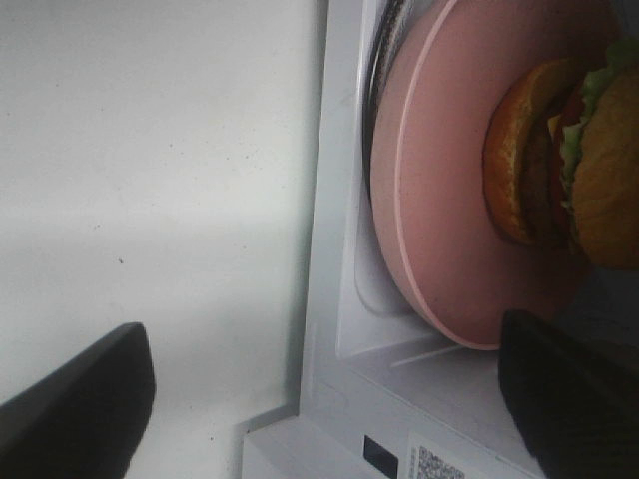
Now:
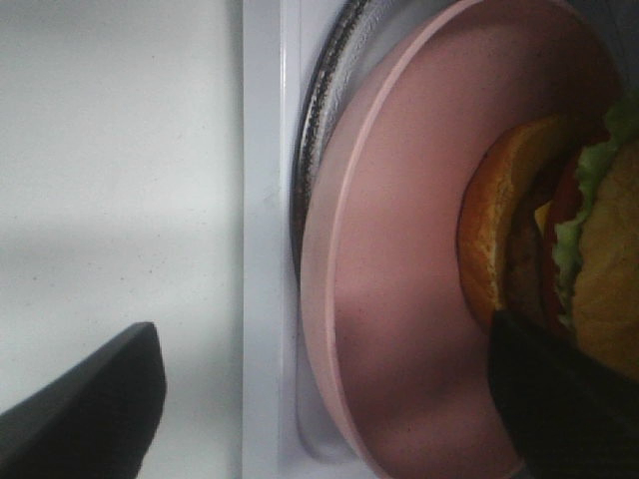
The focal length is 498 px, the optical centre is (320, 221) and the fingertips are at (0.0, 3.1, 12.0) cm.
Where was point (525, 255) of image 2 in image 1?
[538, 158]
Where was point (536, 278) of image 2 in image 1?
[545, 175]
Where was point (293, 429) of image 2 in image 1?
[353, 283]
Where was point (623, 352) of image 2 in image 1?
[608, 223]
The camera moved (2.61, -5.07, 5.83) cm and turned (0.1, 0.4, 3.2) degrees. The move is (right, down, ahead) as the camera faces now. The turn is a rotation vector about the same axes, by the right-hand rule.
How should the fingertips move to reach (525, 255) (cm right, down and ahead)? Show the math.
Same point in image 1: (538, 158)
Lens distortion: small
With the camera's turn undone = (538, 158) rotated by (-0.1, -0.4, -3.2) degrees = (530, 147)
Parallax in y = 147 − 255 = -108 px
Pixels from centre = 147 − 221 = -74 px
Depth = (focal length × move down − pixels from centre × move ahead) ÷ parallax = (498 × (-5.07) − (-74) × 5.83) ÷ (-108) = (-2524.86 − (-431.42)) ÷ (-108) = -2093.44 ÷ (-108) = 19.4 cm
Right of the camera = (x − centre x) × depth ÷ focal length = (525 − 320) × 19.4 ÷ 498 = 8.0 cm
Down from the camera = (y − centre y) × depth ÷ focal length = (255 − 221) × 19.4 ÷ 498 = 1.3 cm
Offset = (right, down, depth) − fingertips = (8.0, 1.3, 19.4) − (0.0, 3.1, 12.0) = (8.0, -1.8, 7.4) cm
If I closed now, would that point be between the fingertips? no
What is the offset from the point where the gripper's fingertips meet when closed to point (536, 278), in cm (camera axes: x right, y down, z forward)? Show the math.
Same point in image 1: (545, 175)
Lens distortion: small
With the camera's turn undone = (545, 175) rotated by (-0.1, -0.4, -3.2) degrees = (538, 164)
Parallax in y = 164 − 278 = -114 px
Pixels from centre = 164 − 221 = -57 px
Depth = (focal length × move down − pixels from centre × move ahead) ÷ parallax = (498 × (-5.07) − (-57) × 5.83) ÷ (-114) = (-2524.86 − (-332.31)) ÷ (-114) = -2192.55 ÷ (-114) = 19.2 cm
Right of the camera = (x − centre x) × depth ÷ focal length = (536 − 320) × 19.2 ÷ 498 = 8.3 cm
Down from the camera = (y − centre y) × depth ÷ focal length = (278 − 221) × 19.2 ÷ 498 = 2.2 cm
Offset = (right, down, depth) − fingertips = (8.3, 2.2, 19.2) − (0.0, 3.1, 12.0) = (8.3, -0.9, 7.2) cm
If I closed now, would that point be between the fingertips? no
